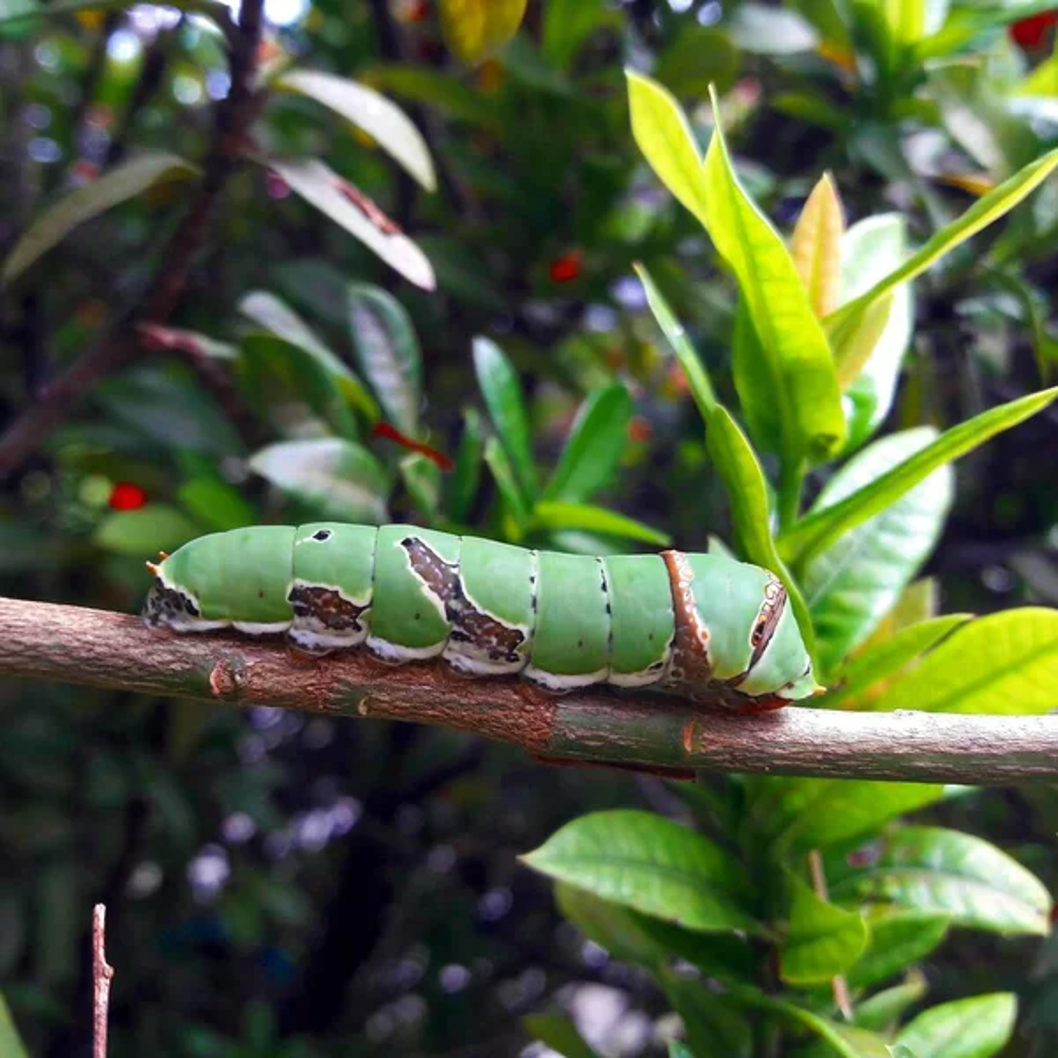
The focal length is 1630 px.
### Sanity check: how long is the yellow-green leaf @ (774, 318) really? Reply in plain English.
Maybe 2.9 cm.

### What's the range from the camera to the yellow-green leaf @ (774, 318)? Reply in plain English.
The yellow-green leaf @ (774, 318) sits about 12.7 cm away.

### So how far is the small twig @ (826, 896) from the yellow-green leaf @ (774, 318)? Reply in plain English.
roughly 4.8 cm

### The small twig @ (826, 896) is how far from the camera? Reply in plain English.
13.5 cm.

